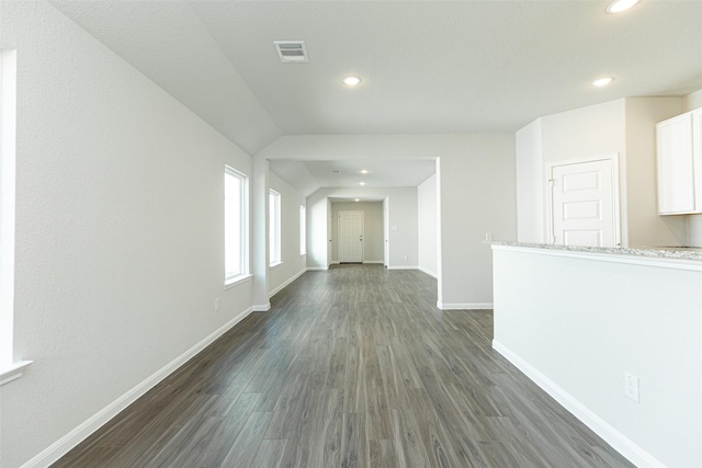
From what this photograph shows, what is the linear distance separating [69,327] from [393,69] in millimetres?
2895

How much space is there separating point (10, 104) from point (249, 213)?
293 cm

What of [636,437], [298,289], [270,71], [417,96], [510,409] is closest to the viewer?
[636,437]

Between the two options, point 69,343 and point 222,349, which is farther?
point 222,349

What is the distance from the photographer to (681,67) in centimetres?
260

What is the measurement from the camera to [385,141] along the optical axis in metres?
4.33

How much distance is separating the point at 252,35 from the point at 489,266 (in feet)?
12.9

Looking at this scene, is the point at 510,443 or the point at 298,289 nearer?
the point at 510,443

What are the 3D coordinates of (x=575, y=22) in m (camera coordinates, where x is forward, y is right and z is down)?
(2.03, 1.55, -1.47)

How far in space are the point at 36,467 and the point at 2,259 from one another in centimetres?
98

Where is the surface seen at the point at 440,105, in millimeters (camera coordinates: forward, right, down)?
(3357, 1026, -1473)

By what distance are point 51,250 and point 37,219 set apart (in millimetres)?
164

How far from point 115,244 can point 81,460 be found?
115cm

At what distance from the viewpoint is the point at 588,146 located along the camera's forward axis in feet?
11.3

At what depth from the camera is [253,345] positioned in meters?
2.98

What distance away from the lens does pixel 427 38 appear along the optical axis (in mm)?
2174

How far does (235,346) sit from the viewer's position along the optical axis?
296 cm

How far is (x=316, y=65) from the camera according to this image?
250 centimetres

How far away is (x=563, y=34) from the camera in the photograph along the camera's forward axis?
2148 millimetres

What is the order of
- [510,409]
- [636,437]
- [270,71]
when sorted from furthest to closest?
[270,71]
[510,409]
[636,437]

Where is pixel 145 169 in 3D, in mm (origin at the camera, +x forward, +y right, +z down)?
(2148, -1511, -475)

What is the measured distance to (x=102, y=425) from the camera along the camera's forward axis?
5.65 feet

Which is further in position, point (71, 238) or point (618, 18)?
point (618, 18)
